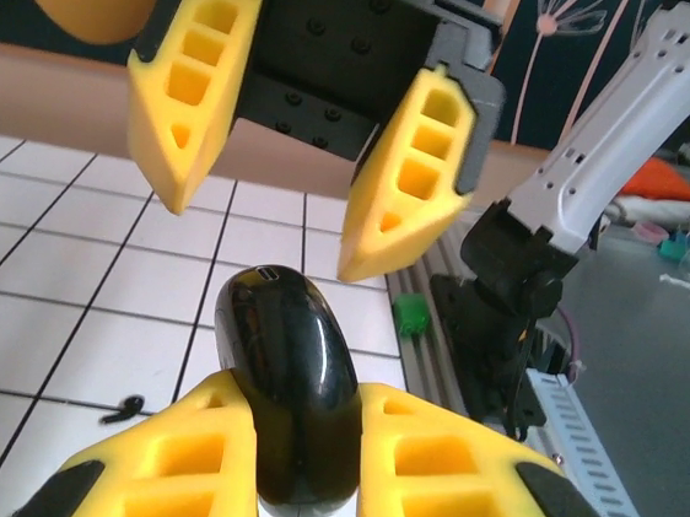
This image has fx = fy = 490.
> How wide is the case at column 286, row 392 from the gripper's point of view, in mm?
18 millimetres.
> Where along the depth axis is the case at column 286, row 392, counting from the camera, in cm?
7.6 centimetres.
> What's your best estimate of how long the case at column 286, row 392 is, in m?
0.042 metres.
